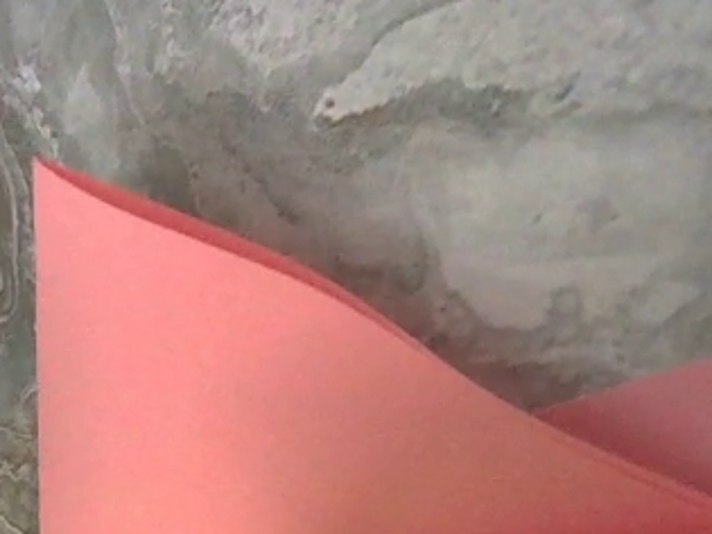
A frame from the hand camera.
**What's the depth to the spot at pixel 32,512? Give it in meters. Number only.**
0.133

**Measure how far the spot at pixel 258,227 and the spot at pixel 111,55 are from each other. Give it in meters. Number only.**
0.032

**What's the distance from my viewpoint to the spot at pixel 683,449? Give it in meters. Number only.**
0.063

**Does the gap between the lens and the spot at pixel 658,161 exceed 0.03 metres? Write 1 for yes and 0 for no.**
1

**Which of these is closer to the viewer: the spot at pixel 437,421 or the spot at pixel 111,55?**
spot at pixel 437,421

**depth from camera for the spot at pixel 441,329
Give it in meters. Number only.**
0.077

